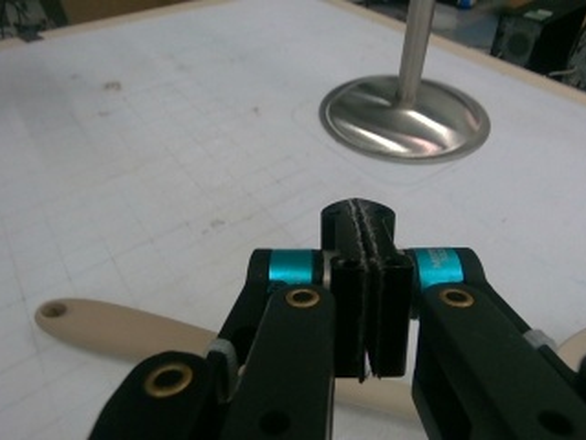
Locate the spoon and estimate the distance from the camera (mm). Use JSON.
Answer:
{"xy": [103, 325], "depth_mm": 201}

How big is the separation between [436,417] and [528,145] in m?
0.305

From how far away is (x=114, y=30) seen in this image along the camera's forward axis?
20.55 inches

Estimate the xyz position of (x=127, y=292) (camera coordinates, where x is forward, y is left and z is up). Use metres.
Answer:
(0.221, 0.090, -0.039)

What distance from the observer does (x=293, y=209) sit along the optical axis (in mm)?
263

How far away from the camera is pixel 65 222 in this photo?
26.3 centimetres

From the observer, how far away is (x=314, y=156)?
0.305 m

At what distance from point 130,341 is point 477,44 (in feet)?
7.844

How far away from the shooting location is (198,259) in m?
0.235

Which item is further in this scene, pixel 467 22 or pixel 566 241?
pixel 467 22

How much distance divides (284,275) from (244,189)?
202 millimetres

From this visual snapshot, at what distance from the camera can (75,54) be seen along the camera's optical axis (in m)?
0.468

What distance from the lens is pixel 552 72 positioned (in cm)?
138.9

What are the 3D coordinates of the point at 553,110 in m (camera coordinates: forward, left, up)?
(0.345, -0.236, 0.098)

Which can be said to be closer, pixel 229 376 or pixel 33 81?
pixel 229 376

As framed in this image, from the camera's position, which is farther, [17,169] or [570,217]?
[17,169]

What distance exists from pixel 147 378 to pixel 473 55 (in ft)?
1.596

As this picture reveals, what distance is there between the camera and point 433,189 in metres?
0.273
